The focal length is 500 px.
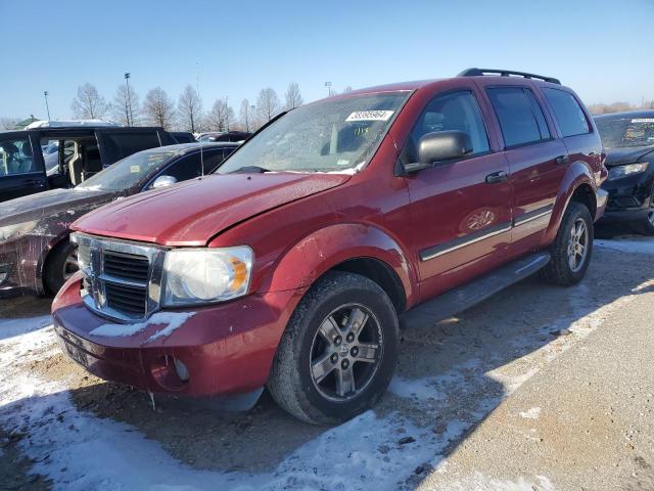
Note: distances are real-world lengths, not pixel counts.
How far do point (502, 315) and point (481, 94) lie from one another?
1.81 metres

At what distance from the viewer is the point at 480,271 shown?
3654mm

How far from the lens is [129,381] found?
91.7 inches

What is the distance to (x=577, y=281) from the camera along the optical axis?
15.9 ft

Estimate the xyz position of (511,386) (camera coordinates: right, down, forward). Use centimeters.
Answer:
(111, 84, 299)

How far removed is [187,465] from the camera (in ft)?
7.95

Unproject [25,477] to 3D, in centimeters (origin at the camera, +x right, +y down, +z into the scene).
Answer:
(-144, 110, 238)

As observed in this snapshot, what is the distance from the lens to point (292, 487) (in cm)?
220

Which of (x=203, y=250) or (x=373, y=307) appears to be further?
(x=373, y=307)

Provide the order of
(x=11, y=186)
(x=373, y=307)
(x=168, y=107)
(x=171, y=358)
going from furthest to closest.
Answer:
(x=168, y=107)
(x=11, y=186)
(x=373, y=307)
(x=171, y=358)

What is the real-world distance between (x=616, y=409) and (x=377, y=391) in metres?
1.29

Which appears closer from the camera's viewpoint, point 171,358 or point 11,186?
point 171,358

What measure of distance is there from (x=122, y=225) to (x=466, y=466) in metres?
2.07

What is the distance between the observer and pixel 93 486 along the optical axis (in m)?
2.26

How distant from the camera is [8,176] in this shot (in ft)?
21.8

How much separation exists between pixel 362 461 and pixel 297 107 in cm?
282

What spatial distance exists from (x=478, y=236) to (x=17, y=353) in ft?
11.8

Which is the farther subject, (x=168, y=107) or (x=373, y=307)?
(x=168, y=107)

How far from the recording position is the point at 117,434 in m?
2.70

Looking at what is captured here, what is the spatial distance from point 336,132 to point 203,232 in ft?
4.58

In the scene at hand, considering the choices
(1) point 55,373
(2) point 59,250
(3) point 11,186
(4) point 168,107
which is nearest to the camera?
(1) point 55,373

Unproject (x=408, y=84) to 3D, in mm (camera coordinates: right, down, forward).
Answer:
(582, -1152, 3566)

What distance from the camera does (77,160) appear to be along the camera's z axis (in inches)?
308
